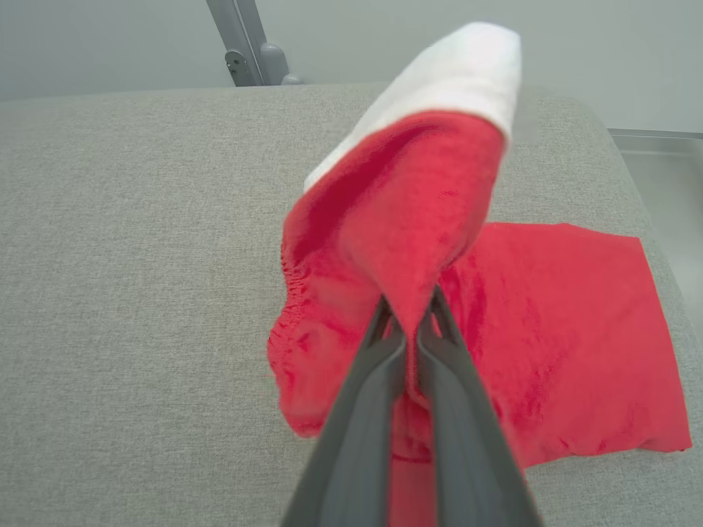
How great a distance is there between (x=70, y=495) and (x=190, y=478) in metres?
0.073

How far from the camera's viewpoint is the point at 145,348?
27.1 centimetres

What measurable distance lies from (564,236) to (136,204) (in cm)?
36.3

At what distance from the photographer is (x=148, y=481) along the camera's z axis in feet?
0.782

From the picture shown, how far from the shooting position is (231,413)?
0.825 ft

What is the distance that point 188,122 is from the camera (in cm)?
37.2

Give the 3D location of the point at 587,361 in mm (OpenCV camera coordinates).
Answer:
(166, 70, 235)

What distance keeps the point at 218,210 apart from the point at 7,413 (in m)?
0.201

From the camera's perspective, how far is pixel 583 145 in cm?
34.4

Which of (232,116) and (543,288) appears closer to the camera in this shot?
(543,288)

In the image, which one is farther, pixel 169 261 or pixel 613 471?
pixel 169 261

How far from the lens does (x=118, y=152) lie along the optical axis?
356 mm

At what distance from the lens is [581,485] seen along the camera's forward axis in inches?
8.30

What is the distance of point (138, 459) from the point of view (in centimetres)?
24.3

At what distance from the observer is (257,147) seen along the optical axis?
13.86 inches

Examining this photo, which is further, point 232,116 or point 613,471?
point 232,116

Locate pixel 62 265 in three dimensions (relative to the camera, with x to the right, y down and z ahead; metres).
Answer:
(-0.227, 0.001, 0.306)

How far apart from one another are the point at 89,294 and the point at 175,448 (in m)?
0.136

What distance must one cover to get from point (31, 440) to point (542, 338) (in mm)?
352

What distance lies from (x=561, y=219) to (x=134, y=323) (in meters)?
0.355

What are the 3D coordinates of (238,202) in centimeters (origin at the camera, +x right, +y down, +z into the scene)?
(-9.6, -5.3, 32.4)
